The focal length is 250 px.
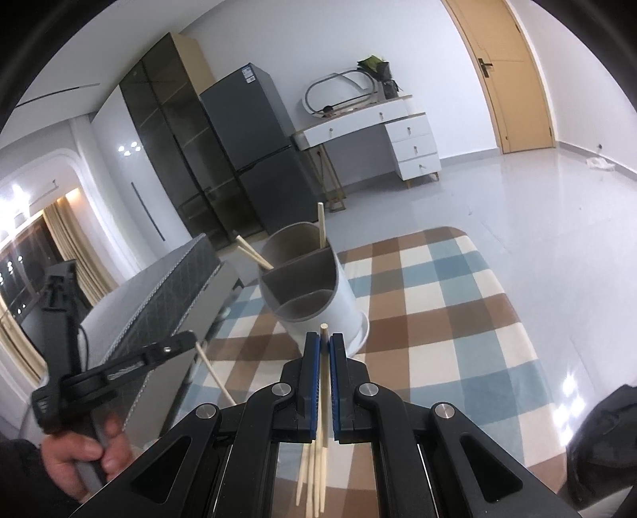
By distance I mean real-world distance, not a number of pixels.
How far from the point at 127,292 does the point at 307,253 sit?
1283 millimetres

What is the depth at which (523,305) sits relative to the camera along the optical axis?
1.984ft

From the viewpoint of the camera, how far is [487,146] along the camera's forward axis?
1777 mm

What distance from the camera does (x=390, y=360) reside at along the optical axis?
306 mm

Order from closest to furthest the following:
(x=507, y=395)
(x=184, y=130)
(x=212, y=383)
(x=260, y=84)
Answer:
(x=507, y=395) → (x=212, y=383) → (x=260, y=84) → (x=184, y=130)

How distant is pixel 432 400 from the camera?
23.6 cm

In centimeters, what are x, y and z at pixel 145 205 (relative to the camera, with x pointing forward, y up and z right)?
(198.3, 74.8, -187.5)

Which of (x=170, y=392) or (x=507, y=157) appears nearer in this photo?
(x=170, y=392)

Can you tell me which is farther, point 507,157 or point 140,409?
point 507,157

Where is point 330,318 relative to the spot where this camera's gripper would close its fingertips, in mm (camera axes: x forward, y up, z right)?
(161, -13, 6)

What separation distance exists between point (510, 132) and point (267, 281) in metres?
2.741

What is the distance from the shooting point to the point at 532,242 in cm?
78.4

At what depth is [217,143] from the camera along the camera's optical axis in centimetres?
163.2

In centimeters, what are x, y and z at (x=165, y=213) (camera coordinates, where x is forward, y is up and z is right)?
(203.1, 63.5, -160.3)

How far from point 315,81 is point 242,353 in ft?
7.190

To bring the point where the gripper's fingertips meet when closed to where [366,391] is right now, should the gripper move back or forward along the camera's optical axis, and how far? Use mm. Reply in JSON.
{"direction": "back", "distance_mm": 56}

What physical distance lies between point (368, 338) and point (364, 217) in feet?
4.564

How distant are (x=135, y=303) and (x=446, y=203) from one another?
1.728 meters

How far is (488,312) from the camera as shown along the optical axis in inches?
11.46

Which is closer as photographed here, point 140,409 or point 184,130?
point 140,409

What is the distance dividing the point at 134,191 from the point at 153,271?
1573 mm

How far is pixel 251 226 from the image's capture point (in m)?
2.070

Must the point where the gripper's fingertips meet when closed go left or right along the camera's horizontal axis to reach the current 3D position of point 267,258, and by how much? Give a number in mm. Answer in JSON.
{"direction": "left", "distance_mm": 82}

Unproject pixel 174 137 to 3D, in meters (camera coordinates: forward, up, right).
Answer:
(1.592, 1.211, -1.309)

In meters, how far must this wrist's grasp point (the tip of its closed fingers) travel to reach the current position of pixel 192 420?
0.083

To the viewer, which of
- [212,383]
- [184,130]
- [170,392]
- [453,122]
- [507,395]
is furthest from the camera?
[453,122]

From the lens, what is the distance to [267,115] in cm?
142.5
